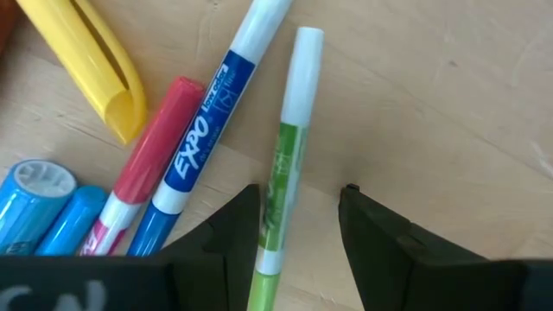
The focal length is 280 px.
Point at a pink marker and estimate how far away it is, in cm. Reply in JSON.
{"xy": [136, 182], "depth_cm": 9.7}
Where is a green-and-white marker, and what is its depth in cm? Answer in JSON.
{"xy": [302, 83], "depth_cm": 9.3}
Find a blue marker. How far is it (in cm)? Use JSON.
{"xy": [229, 85], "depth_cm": 8.8}
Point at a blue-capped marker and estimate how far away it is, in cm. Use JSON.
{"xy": [60, 243], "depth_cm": 10.0}
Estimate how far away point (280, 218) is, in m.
0.108
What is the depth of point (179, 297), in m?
0.037
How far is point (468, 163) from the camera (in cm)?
11.2
